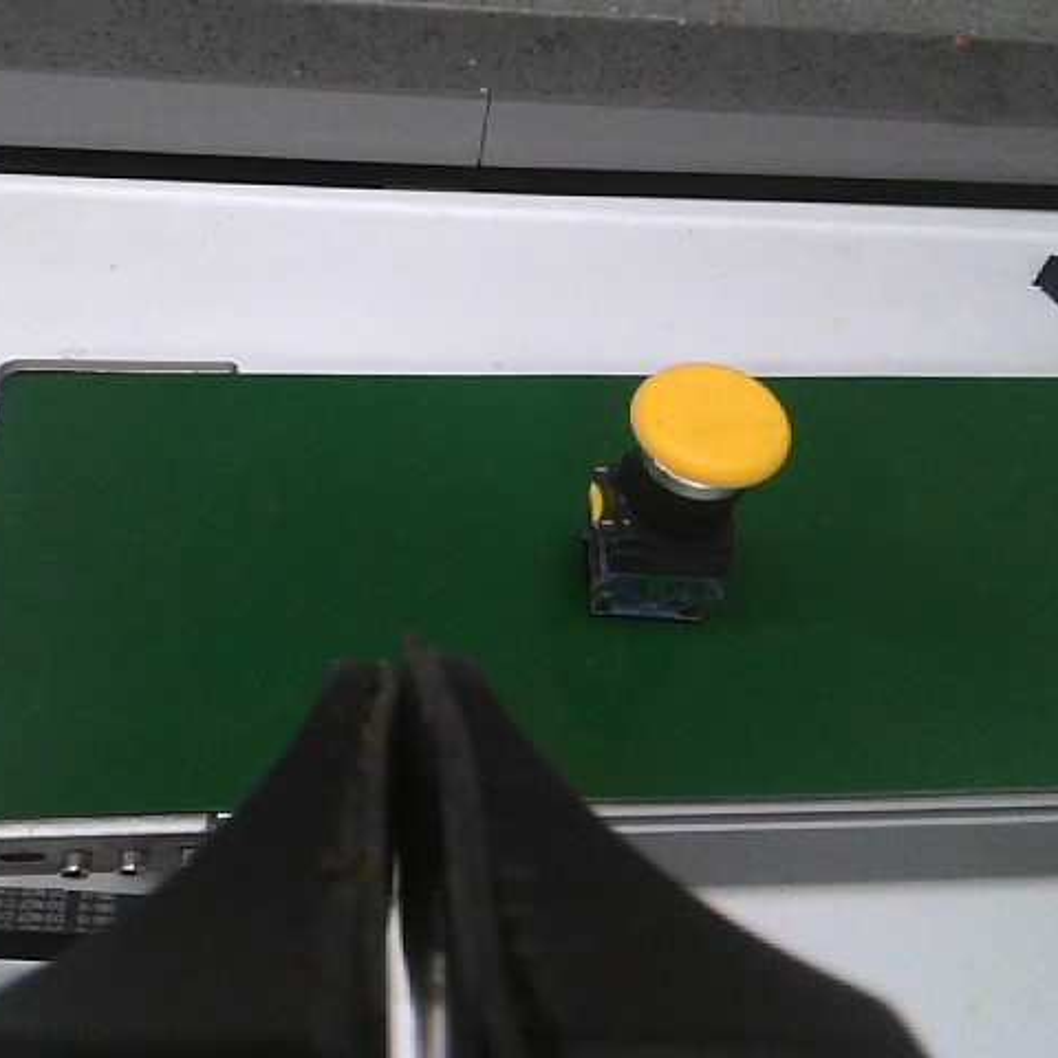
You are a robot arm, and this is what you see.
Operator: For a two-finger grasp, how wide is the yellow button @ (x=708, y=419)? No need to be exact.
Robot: 4 centimeters
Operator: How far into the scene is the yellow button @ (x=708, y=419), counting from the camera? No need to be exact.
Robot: 27 centimeters
